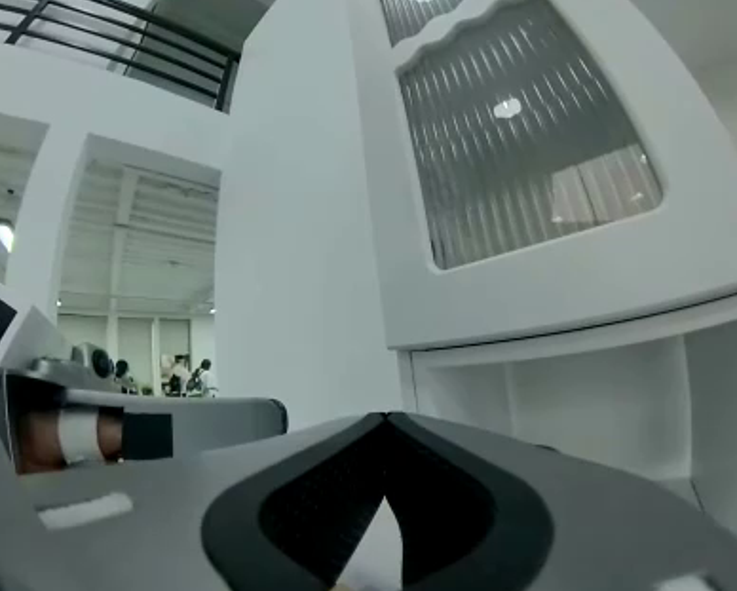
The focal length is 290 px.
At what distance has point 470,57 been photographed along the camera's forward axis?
0.213 m

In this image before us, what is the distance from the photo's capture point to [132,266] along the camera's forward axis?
10.328 feet

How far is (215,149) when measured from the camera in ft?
5.069

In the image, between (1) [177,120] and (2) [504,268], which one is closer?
(2) [504,268]

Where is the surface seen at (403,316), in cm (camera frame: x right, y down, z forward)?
(3.0, 1.8, 24.8)

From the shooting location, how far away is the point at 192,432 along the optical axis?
4.66 inches

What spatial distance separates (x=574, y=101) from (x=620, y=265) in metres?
0.128

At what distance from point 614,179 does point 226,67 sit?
2.703m

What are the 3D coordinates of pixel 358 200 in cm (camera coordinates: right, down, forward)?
(-2.8, -23.1, 67.6)

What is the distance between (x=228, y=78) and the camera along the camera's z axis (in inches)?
70.29

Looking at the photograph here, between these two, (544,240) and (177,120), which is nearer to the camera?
(544,240)

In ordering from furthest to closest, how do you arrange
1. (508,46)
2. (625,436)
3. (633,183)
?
1. (625,436)
2. (508,46)
3. (633,183)

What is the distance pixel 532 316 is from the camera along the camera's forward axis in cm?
17.3

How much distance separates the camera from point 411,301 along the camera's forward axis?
244mm

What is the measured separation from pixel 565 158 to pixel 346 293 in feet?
1.849

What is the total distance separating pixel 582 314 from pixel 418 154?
19.8 centimetres

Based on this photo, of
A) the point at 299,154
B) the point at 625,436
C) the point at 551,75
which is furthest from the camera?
the point at 299,154

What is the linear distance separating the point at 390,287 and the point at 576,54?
25.6 centimetres

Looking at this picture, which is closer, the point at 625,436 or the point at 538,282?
the point at 538,282

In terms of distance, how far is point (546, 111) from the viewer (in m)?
0.170

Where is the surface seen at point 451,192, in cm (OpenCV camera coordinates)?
(7.0, -8.7, 22.8)

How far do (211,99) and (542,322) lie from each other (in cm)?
250.7

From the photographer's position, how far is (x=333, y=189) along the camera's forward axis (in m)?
0.751
